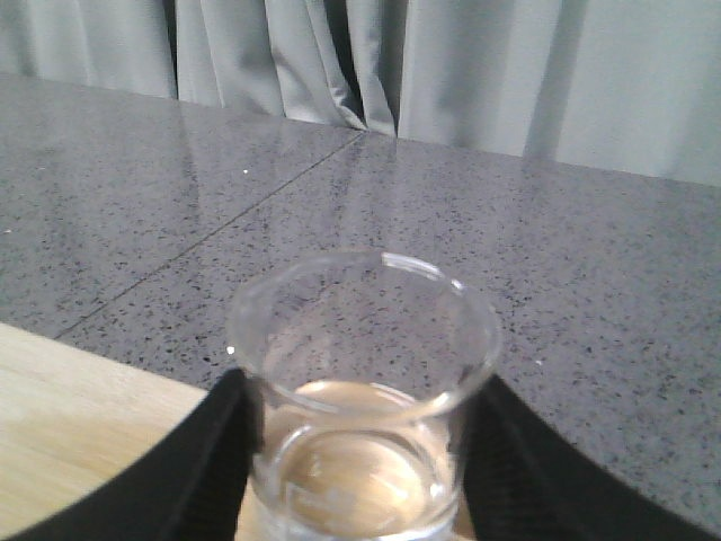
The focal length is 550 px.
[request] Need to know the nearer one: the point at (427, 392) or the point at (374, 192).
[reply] the point at (427, 392)
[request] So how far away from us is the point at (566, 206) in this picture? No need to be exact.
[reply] around 352 mm
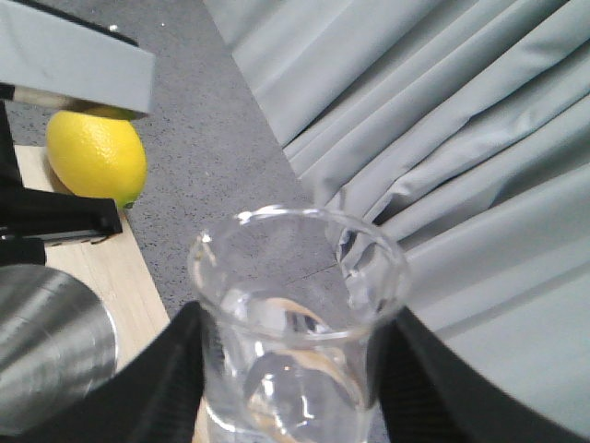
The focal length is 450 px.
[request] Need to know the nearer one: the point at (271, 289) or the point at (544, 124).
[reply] the point at (271, 289)
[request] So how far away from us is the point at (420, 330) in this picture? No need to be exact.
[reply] around 96 mm
